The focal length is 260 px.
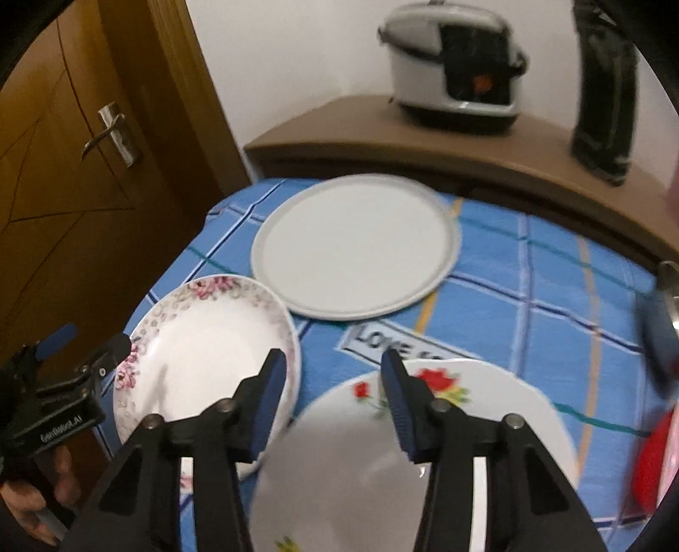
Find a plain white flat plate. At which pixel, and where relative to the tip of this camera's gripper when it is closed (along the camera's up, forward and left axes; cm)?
[357, 251], offset (7.3, 10.7, -2.2)

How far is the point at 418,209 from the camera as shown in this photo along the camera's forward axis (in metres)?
0.255

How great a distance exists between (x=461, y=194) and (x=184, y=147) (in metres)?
0.444

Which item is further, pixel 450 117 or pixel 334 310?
pixel 450 117

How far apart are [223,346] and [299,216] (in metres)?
0.165

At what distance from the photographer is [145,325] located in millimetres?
196

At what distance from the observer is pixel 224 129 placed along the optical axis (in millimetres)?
345

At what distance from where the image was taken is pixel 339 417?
129 millimetres

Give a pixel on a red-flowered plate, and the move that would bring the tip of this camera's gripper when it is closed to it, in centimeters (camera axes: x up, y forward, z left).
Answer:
(354, 467), offset (-6.2, -0.8, -1.2)

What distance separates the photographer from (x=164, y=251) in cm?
52.3

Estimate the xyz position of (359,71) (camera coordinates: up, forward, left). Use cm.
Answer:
(58.3, 50.7, -7.4)

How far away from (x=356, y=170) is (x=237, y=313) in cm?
25.9

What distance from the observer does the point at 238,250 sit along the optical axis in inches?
10.83

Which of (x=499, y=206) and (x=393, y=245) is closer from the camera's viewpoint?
(x=393, y=245)

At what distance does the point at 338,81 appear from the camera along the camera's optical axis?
21.21 inches

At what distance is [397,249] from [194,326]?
196 mm

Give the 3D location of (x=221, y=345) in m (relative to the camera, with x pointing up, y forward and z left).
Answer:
(-0.044, 0.197, 0.090)

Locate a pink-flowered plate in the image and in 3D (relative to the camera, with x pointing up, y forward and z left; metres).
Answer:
(204, 340), at (-0.042, 0.202, 0.109)

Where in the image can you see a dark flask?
[603,85]

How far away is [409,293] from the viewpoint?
0.192 metres

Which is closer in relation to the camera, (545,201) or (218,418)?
(218,418)

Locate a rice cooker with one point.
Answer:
[454,60]
